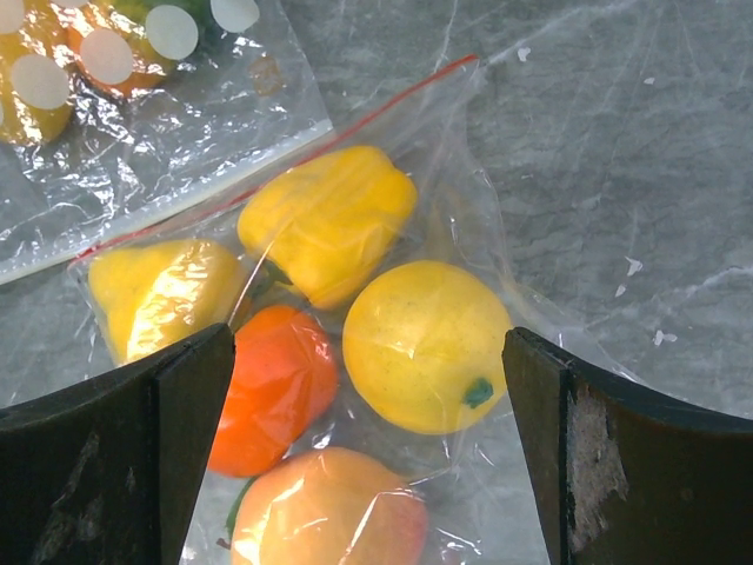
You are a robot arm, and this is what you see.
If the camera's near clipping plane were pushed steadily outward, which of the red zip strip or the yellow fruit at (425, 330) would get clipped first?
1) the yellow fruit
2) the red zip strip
1
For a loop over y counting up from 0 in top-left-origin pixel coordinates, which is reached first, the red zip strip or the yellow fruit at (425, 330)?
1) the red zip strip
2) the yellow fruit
1
